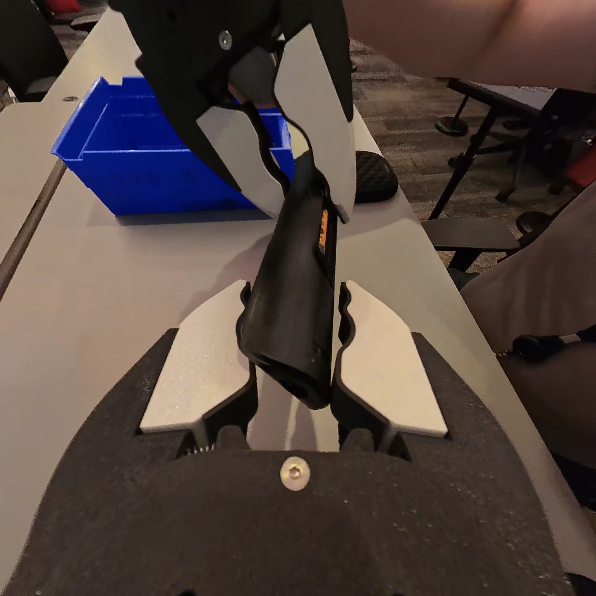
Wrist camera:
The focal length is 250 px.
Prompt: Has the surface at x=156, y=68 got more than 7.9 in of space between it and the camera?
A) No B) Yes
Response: A)

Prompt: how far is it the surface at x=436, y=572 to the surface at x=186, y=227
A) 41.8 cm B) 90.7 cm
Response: A)

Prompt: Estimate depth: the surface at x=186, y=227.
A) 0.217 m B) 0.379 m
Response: B)

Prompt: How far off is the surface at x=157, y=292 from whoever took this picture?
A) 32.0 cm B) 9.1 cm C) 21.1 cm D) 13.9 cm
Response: A)

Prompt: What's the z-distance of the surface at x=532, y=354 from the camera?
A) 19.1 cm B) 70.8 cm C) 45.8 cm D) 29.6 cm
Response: D)

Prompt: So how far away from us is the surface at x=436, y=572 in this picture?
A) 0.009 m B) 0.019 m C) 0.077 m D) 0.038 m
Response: D)

